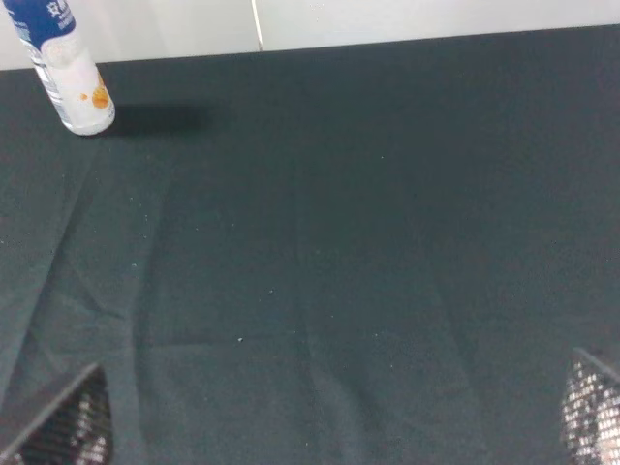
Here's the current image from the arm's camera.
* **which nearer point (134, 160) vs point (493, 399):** point (493, 399)
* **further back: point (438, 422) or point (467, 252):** point (467, 252)
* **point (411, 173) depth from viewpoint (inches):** 20.0
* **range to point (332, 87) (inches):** 23.3
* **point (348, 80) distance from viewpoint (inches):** 23.5
